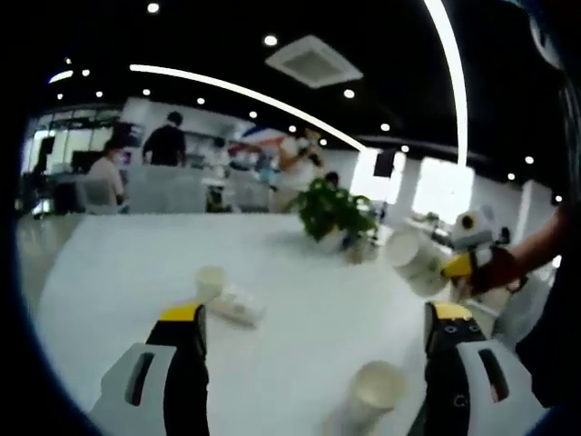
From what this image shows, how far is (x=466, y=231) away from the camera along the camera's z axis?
251mm

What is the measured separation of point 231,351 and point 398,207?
548.7cm

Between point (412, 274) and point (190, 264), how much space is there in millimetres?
548

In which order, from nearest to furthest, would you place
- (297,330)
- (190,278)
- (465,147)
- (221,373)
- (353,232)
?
1. (221,373)
2. (297,330)
3. (190,278)
4. (353,232)
5. (465,147)

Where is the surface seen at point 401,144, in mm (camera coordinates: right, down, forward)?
(2381, -2071, 4415)

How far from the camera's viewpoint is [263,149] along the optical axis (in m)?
5.114

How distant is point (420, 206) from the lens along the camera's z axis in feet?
15.309

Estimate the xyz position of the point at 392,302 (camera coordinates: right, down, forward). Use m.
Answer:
(0.244, 0.239, 0.512)

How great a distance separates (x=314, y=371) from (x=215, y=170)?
453.8 cm

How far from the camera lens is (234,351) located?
0.255 meters

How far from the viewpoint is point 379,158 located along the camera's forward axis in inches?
87.61

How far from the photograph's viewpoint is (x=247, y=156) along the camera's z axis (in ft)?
15.710

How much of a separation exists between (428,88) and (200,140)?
16.068 ft

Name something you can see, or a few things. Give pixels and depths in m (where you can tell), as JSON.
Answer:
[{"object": "white table", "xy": [117, 272]}, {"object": "white paper cup", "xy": [377, 392]}, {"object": "potted green plant", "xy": [330, 213], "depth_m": 0.745}]

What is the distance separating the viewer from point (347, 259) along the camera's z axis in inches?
31.78

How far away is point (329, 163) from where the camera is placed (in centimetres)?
618.3

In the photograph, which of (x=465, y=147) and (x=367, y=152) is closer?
(x=465, y=147)

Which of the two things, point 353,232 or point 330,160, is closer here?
point 353,232
